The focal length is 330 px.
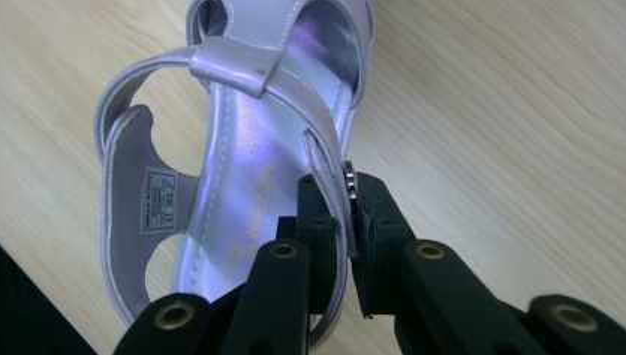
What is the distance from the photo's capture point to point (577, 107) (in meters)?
0.171

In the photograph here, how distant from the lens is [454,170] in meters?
0.165

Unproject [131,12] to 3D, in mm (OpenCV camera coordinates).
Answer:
(-98, -89, 173)

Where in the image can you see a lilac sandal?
[241, 171]

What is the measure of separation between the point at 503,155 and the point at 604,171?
5.2 cm

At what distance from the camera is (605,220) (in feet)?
0.537

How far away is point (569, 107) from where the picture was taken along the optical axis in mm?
171

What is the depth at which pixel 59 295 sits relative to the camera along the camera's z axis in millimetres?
156

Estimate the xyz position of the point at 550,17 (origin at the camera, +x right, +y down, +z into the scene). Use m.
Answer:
(0.128, -0.087, 0.176)

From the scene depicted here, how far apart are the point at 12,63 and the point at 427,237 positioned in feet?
0.762

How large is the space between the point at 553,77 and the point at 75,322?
0.897 ft

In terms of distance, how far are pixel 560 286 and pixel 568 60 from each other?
0.387 feet

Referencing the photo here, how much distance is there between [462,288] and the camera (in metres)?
0.061

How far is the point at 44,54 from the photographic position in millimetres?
169

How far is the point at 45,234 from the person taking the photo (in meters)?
0.159
